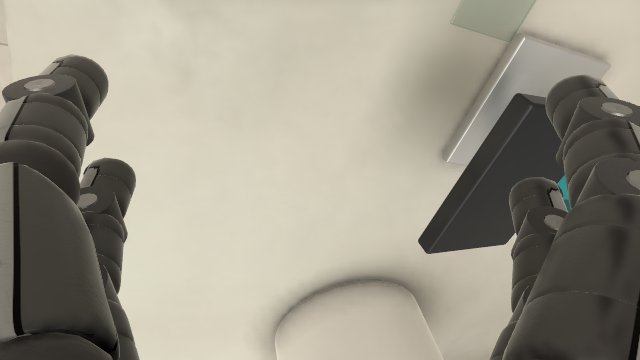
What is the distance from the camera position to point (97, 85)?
0.119m

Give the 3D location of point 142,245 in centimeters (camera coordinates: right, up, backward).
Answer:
(-15.9, -5.9, -36.7)

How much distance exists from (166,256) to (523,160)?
311mm

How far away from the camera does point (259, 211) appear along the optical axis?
0.372 meters

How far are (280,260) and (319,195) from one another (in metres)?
0.093

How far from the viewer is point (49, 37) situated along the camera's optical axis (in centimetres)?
24.3

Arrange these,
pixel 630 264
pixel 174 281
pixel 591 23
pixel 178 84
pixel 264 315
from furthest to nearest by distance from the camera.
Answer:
1. pixel 264 315
2. pixel 174 281
3. pixel 591 23
4. pixel 178 84
5. pixel 630 264

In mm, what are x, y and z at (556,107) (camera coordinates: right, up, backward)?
(67, 20, -116)

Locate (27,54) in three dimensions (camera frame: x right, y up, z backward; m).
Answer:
(-0.176, 0.075, -0.246)

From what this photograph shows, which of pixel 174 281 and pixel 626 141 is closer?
pixel 626 141

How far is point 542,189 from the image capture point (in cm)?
13.5

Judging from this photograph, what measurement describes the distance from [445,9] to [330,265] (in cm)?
27.8

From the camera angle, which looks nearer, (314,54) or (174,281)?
(314,54)

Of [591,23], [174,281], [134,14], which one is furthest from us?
[174,281]

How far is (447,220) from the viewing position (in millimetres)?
234

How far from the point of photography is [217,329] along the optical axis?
1.571ft

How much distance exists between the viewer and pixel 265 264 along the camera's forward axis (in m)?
0.422

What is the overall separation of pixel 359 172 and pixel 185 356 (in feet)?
1.072

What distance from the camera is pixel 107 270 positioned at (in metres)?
0.106

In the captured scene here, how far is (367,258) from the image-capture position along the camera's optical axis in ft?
1.493

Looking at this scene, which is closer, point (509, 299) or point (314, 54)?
point (314, 54)

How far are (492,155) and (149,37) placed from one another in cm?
21.4

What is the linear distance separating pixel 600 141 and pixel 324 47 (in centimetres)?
22.2
